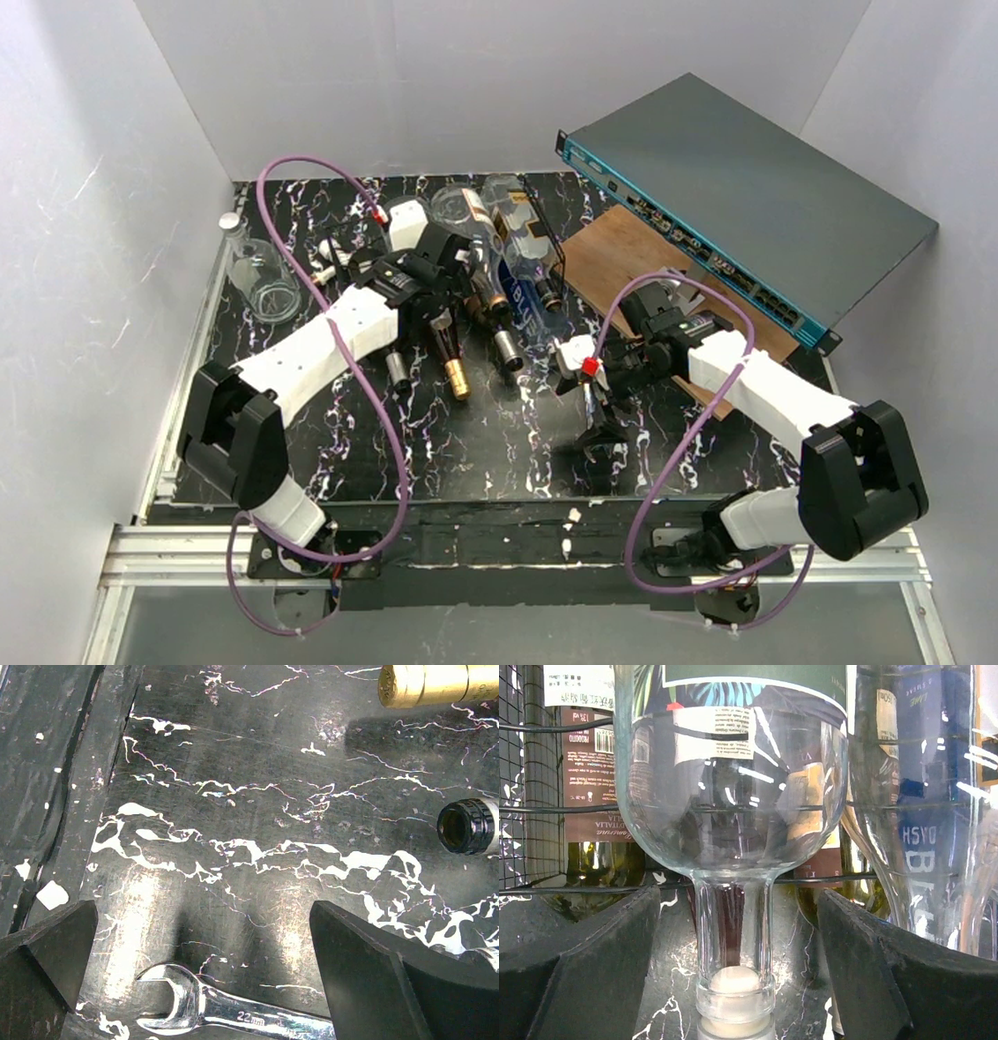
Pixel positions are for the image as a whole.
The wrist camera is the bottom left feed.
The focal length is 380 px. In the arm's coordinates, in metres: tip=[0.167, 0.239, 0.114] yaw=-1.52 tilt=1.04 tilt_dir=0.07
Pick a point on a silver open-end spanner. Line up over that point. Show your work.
Silver open-end spanner: pixel (247, 1014)
Spot straight below the gripper: (205, 914)
Error right in the picture ≈ 0.026 m
Error up in the picture ≈ -0.061 m
Picture right, in the arm's axes = (cos(yaw), sin(yaw)) = (cos(-1.52), sin(-1.52)) = (0.051, -0.999)
Picture up, in the arm's axes = (-sin(yaw), cos(yaw)) = (0.999, 0.051)
Move = error right × picture right + error up × picture up = 0.026 × (0.051, -0.999) + (-0.061) × (0.999, 0.051) = (-0.060, -0.029) m
New position = tip + move = (0.167, 0.239) + (-0.060, -0.029) = (0.107, 0.210) m
Distance to move = √((-0.060)² + (-0.029)²) = 0.067 m
Lined up before the move (within 0.02 m)? 0.067 ≥ 0.02, so no
